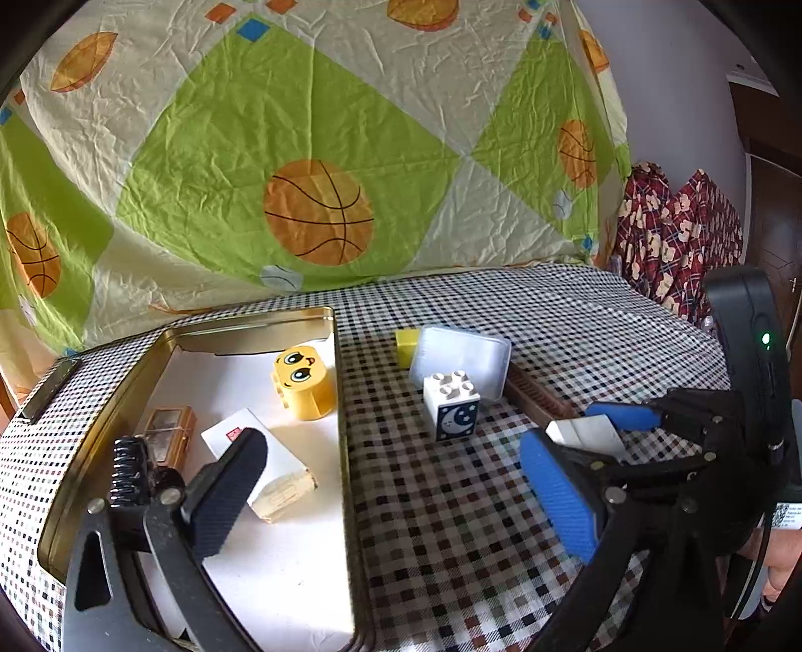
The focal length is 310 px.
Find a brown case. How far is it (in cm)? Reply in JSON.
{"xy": [167, 431], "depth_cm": 18.1}
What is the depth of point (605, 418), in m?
0.165
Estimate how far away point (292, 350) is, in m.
0.250
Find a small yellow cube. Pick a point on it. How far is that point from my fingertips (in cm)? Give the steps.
Where the fingertips would meet: pixel (391, 422), depth ≈ 13.1 cm
Small yellow cube: pixel (406, 344), depth ≈ 28.0 cm
Ahead = object depth − fingertip depth = 28.0 − 13.1 = 14.9 cm
Right of the fingertips ≈ 1.3 cm
Down from the fingertips ≈ -3.3 cm
Total distance = √(ahead² + right² + down²) = √(14.9² + 1.3² + (-3.3)²) = 15.3 cm
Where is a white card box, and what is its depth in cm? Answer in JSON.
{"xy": [280, 467], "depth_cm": 15.5}
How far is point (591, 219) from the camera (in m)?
0.543
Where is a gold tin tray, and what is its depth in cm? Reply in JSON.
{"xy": [322, 451], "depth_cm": 19.6}
